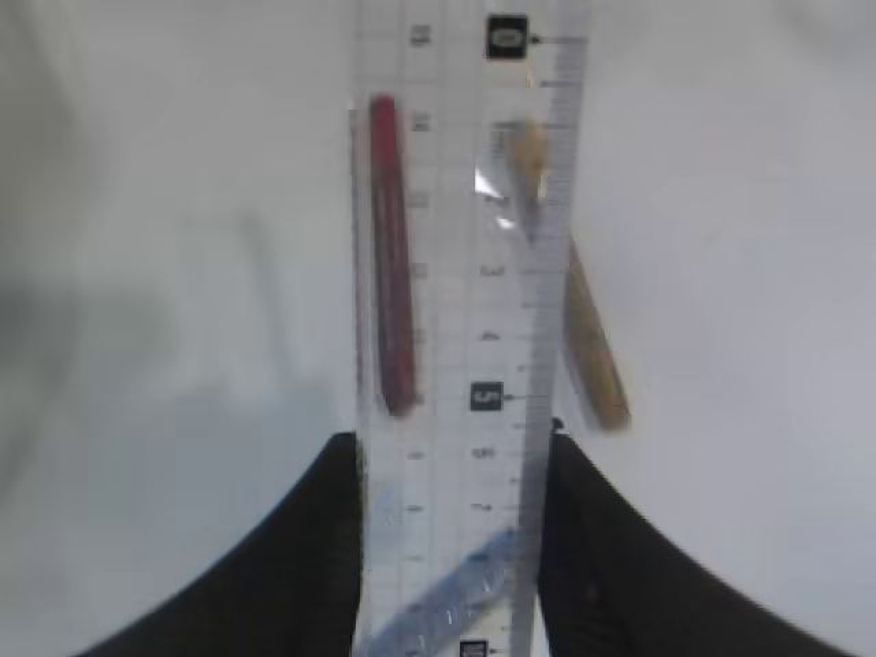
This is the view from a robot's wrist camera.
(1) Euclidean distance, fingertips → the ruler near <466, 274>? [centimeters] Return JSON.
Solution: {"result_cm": 4.1}
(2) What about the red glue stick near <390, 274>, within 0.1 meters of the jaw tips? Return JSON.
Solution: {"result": true}
